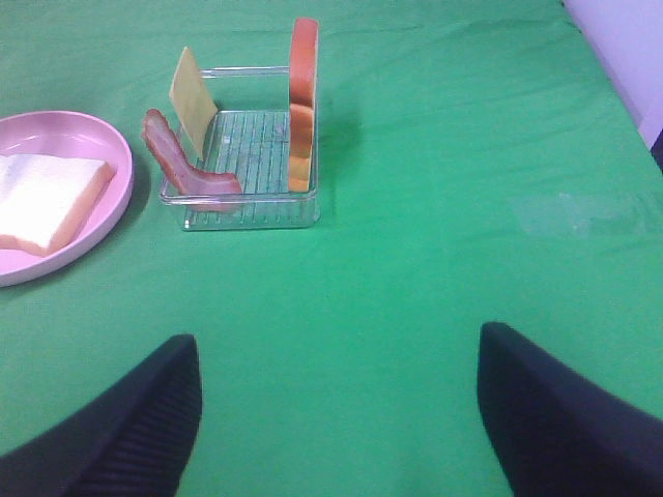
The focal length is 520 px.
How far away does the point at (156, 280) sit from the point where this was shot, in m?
I'd estimate 0.43 m.

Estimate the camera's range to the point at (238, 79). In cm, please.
I'd estimate 62 cm.

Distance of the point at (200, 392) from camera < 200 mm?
yep

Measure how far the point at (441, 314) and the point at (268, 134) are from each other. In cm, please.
Roughly 27 cm.

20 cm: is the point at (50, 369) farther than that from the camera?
yep

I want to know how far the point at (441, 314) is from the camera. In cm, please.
Depth: 40 cm.

